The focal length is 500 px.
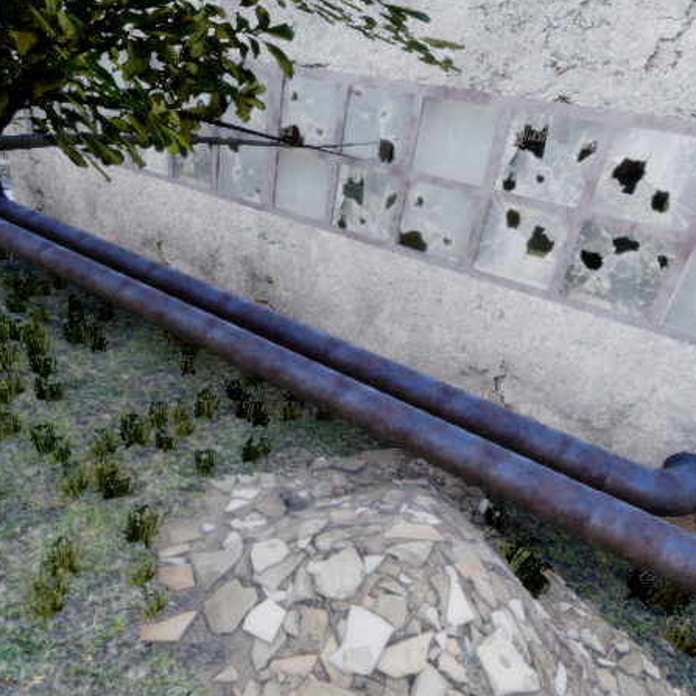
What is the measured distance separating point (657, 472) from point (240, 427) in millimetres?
5790

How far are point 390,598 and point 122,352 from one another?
23.0 ft

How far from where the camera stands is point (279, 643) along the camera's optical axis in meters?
4.54

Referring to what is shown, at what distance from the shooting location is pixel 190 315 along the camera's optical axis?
27.2 ft

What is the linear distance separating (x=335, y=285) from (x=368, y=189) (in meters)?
3.20

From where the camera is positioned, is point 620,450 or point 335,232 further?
point 335,232

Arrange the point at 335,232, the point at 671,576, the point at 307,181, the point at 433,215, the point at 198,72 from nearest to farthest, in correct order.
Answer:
the point at 198,72, the point at 671,576, the point at 335,232, the point at 433,215, the point at 307,181

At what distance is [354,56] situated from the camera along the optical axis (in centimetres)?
750

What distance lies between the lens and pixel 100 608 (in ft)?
16.4

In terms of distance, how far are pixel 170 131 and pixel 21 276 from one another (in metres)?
11.4

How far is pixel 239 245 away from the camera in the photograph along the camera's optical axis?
9986 millimetres

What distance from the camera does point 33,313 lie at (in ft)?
29.9

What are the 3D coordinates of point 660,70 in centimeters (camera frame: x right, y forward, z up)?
(357, 567, 317)

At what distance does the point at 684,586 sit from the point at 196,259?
9.79 m

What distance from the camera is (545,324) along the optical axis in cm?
727

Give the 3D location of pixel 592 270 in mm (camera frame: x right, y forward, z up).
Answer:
(7856, 16080, 2520)

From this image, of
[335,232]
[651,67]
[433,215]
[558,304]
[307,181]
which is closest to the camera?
[651,67]

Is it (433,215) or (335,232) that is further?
(433,215)

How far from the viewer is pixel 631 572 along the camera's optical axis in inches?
244

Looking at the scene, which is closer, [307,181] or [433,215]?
[433,215]

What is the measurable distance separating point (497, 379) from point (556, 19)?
16.0ft

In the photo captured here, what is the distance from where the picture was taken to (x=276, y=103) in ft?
28.0

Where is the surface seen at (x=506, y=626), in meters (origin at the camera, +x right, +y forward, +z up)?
(1.47, 4.67, -2.57)
